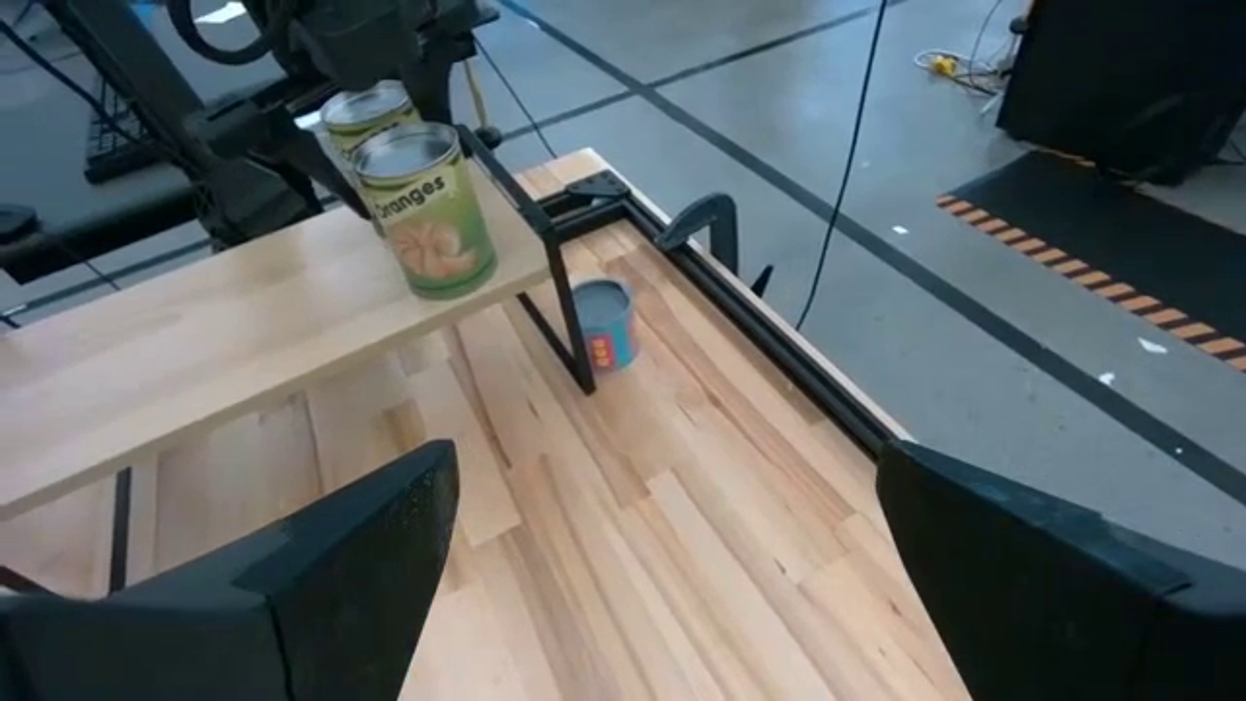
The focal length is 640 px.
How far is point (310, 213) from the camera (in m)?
0.59
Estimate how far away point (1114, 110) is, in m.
2.05
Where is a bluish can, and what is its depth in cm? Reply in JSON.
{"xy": [604, 295], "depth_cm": 56.7}
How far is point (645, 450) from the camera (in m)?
0.51
